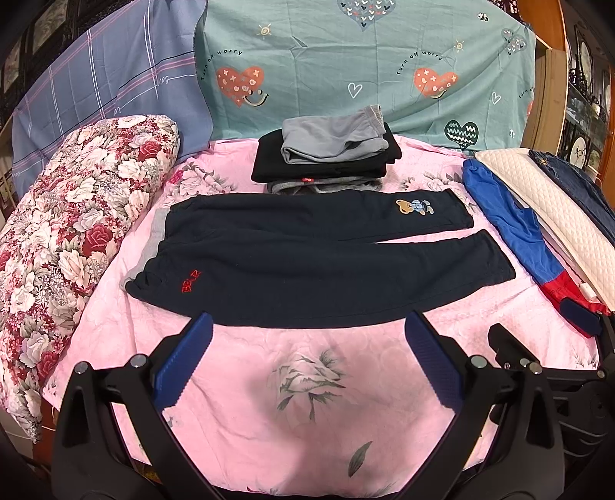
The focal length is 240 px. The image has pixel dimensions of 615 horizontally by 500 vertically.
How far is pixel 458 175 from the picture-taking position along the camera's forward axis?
0.563 m

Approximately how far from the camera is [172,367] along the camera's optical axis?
0.067 m

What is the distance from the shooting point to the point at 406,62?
0.501 meters

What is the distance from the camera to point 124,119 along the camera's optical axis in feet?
1.545

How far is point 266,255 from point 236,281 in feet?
0.193

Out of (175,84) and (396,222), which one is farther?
(175,84)

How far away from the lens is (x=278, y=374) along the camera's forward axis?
235mm

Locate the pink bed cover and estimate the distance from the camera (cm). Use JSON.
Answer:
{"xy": [315, 404], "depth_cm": 20.3}

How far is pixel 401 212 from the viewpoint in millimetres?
438

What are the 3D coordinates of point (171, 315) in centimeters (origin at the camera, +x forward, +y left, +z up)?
(29.1, 19.7, -10.3)

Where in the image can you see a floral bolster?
(69,239)

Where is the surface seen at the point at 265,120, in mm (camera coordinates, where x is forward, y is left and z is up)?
(664, 133, 390)

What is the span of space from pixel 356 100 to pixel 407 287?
565 mm

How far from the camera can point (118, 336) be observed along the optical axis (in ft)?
0.837

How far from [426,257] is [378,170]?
0.651 ft

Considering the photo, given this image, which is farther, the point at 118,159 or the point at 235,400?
the point at 118,159

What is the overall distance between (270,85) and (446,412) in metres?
0.798

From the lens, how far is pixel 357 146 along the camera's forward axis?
1.352 feet

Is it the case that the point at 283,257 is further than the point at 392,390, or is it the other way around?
the point at 283,257
